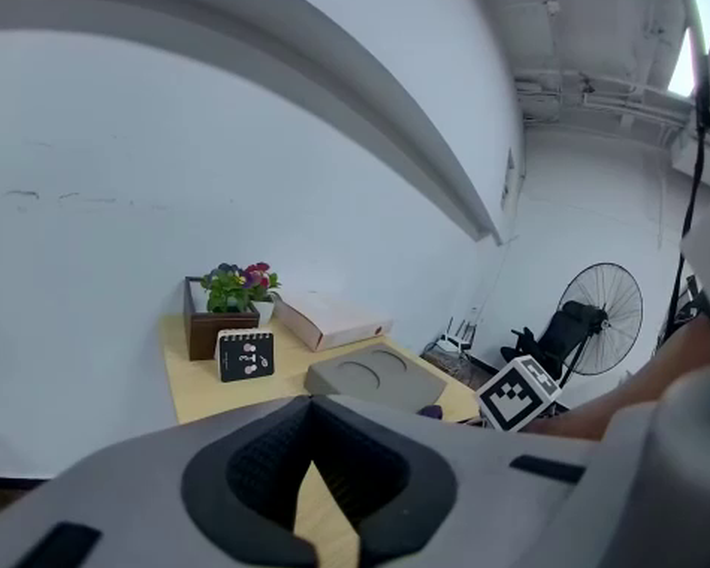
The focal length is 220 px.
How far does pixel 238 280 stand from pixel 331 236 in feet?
1.30

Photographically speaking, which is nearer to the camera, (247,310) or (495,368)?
(247,310)

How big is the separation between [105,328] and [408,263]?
1203 mm

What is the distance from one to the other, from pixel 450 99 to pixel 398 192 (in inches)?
16.69

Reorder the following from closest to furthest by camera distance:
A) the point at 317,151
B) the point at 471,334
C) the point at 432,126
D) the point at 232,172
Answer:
the point at 232,172
the point at 317,151
the point at 432,126
the point at 471,334

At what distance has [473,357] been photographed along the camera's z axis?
2.61 metres

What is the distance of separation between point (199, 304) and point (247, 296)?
0.10 metres

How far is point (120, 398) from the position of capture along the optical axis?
0.35 meters

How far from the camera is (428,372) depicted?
471 mm

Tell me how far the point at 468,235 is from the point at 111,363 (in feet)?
6.96

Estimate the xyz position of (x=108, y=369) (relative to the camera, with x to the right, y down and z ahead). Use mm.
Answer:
(-575, 211, 321)

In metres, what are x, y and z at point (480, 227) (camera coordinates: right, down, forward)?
(1.123, -0.490, 1.927)

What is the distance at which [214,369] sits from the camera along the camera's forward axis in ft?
1.06

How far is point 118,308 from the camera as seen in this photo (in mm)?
324

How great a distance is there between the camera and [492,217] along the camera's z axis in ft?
5.24

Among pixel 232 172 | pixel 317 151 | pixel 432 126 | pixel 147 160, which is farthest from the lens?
pixel 432 126

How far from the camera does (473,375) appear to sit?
91.43 inches

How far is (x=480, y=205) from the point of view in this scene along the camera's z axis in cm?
138.8

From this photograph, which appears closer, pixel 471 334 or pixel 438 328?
pixel 438 328

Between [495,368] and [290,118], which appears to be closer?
[290,118]

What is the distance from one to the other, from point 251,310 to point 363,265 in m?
0.57

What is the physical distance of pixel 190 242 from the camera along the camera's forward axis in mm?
415

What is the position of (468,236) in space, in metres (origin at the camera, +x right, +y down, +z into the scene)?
(0.912, -0.371, 1.758)
